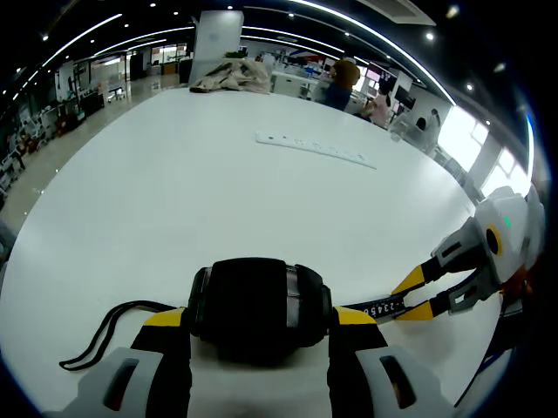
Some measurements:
Checking the black tape measure case at pixel (259, 305) against the surface at (177, 81), the farther from the camera turns out to be the surface at (177, 81).
Between the black tape measure case at pixel (259, 305) and the surface at (331, 77), the distance is 323.4 centimetres.
Of the surface at (120, 192) and the surface at (331, 77), the camera is farther from the surface at (331, 77).
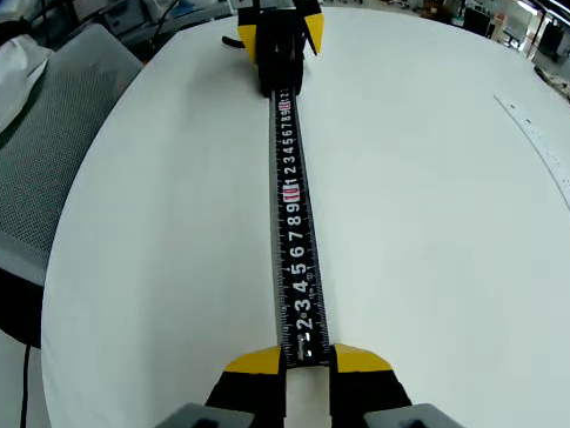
Checking the blade at pixel (290, 205) against the surface at (363, 53), the farther from the camera turns out to be the surface at (363, 53).
Between the surface at (261, 215) and the blade at pixel (290, 205), the distance is 2.5 centimetres.
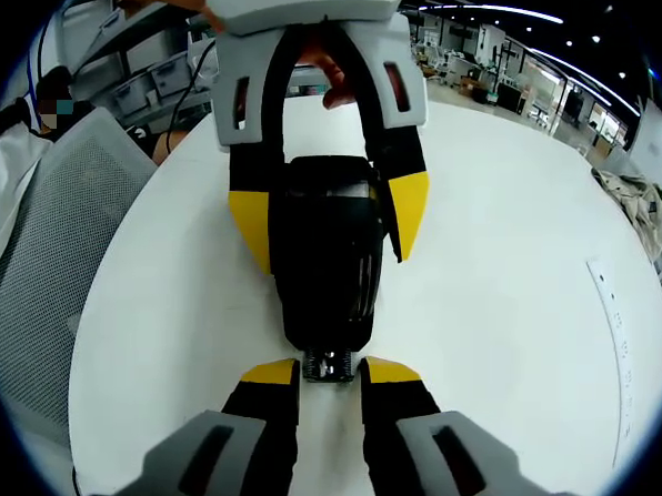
Checking the surface at (503, 195) against the surface at (247, 192), the farther from the camera turns out to be the surface at (503, 195).
Between the surface at (208, 149) and the surface at (247, 192), the distance is 26.6 centimetres.
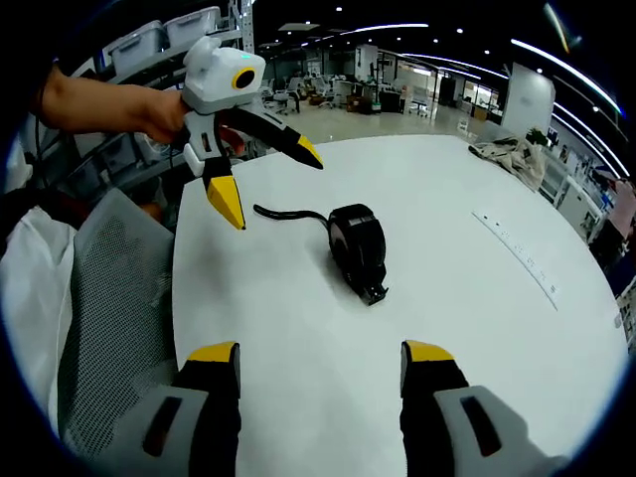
Checking the surface at (347, 184) against the tape measure at pixel (358, 243), the farther from the camera turns out to be the surface at (347, 184).
Between the tape measure at pixel (358, 243) and the surface at (373, 109), the distance is 478.0 centimetres.
